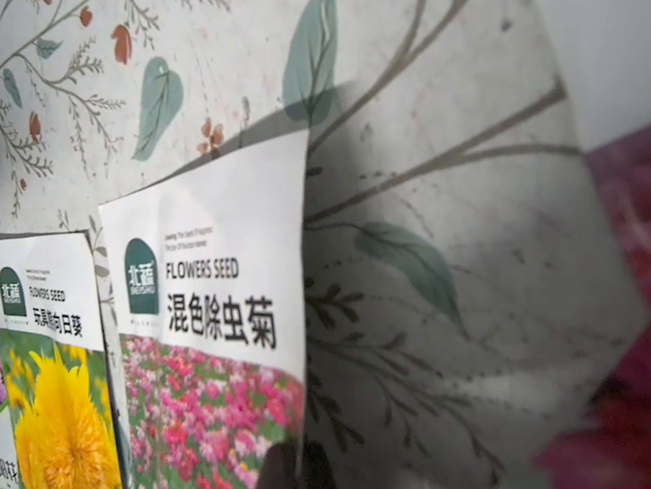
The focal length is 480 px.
which farther point (50, 265) vs point (364, 367): Point (50, 265).
point (378, 394) depth value: 10.5 cm.
depth at point (433, 399): 9.7 cm.
point (171, 76) depth beyond point (433, 411): 3.3 cm.
camera range to point (525, 476): 8.8 cm.
